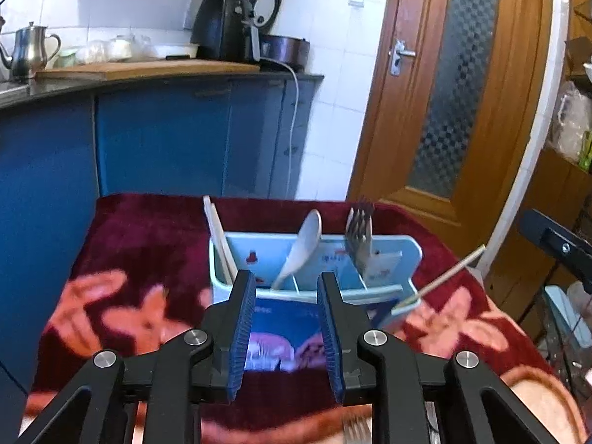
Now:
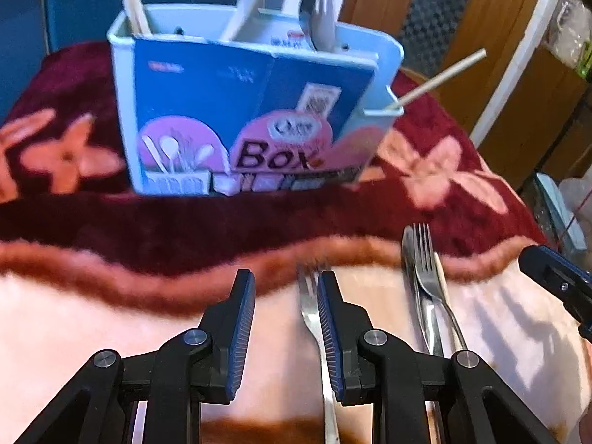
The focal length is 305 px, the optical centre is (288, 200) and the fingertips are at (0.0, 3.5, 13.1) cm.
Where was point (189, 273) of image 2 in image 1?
[267, 430]
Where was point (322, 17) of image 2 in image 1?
[362, 244]
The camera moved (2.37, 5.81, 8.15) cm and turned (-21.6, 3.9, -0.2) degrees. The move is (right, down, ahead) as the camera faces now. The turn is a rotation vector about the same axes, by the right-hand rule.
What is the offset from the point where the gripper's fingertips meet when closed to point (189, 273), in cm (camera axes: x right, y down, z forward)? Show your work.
Match in image 1: (267, 430)
Lens distortion: large, but it mostly cancels out here
With the camera's turn undone = (267, 430) rotated by (21.6, -3.9, 0.2) degrees = (251, 285)
Disparity in x = 251 − 189 = 62 px
Pixels from centre = 251 − 288 = -37 px
Depth = (focal length × move right − pixels from centre × move ahead) ÷ disparity = (305 × 2.37 − (-37) × 8.15) ÷ 62 = (722.85 − (-301.55)) ÷ 62 = 1024.4 ÷ 62 = 16.5 cm
Right of the camera ≈ -5.7 cm
Down from the camera ≈ 4.2 cm
Offset = (right, down, depth) − fingertips = (-5.7, 4.2, 16.5) − (0.0, 3.5, 13.1) = (-5.7, 0.7, 3.4) cm
If I closed now, would that point be between the fingertips? no
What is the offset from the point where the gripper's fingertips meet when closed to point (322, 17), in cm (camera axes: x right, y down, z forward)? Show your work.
Match in image 1: (362, 244)
Lens distortion: too large to triangulate
Depth ≈ 17.0 cm
Right of the camera ≈ 2.2 cm
Down from the camera ≈ -11.8 cm
Offset = (right, down, depth) − fingertips = (2.2, -11.8, 17.0) − (0.0, 3.5, 13.1) = (2.2, -15.3, 3.9) cm
If I closed now, would that point be between the fingertips? no
